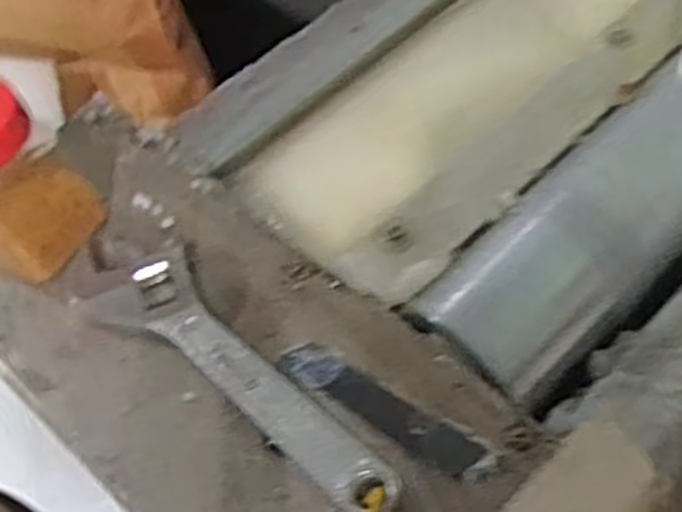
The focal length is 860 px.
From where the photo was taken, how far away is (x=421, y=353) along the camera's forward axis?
0.362 meters

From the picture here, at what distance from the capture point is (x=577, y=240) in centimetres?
38.7

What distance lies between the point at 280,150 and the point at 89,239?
134mm

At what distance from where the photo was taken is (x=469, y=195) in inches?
16.98

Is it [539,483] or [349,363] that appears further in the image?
[349,363]

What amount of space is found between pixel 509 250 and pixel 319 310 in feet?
0.298

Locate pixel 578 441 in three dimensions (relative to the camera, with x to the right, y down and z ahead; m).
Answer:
(0.077, 0.060, 0.270)

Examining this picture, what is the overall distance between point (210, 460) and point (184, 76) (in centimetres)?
64.3

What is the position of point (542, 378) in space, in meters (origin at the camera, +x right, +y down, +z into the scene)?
(0.089, 0.054, 0.369)

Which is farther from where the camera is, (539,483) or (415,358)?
(415,358)

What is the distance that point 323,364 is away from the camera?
0.363 metres

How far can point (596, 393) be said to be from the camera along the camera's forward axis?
37.9cm

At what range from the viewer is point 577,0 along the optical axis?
0.559 m

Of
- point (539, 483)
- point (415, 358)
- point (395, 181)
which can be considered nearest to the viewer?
point (539, 483)

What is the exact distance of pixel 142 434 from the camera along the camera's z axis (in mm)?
366

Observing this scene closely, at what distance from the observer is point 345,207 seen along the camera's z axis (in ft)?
1.623

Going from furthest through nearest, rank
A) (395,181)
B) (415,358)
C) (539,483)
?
1. (395,181)
2. (415,358)
3. (539,483)

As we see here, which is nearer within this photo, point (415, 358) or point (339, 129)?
point (415, 358)

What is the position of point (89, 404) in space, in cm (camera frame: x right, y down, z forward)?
(-10.2, 6.3, 38.0)

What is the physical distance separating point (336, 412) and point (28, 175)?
18.0 cm

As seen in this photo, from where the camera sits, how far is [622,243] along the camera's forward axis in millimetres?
388

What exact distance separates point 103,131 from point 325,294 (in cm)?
17.0

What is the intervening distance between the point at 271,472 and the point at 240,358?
0.170 feet
